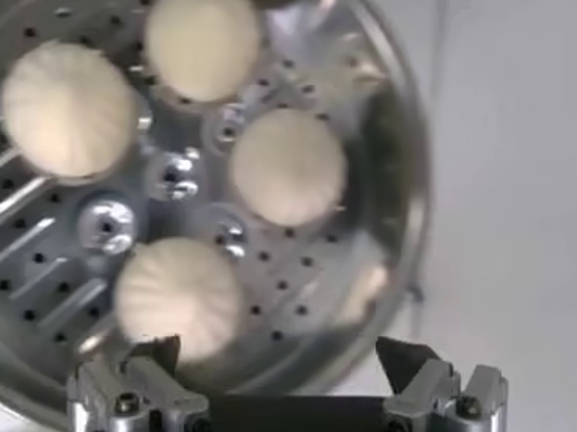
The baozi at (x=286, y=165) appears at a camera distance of 12.8 inches.
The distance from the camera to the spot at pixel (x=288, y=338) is 13.6 inches.
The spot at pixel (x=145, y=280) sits 11.5 inches from the camera.
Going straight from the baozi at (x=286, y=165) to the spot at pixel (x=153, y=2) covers 5.7 inches.
